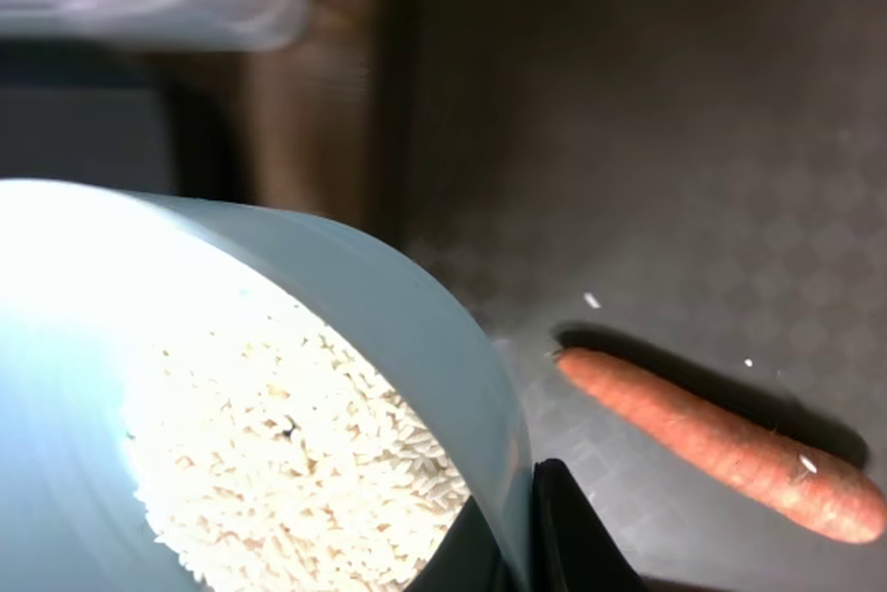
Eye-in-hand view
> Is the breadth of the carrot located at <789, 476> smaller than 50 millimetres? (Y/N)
Y
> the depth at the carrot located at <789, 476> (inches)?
7.3
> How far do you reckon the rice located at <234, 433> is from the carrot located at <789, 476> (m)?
0.173
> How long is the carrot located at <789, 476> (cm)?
12.8
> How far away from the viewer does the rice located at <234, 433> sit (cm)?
11.4
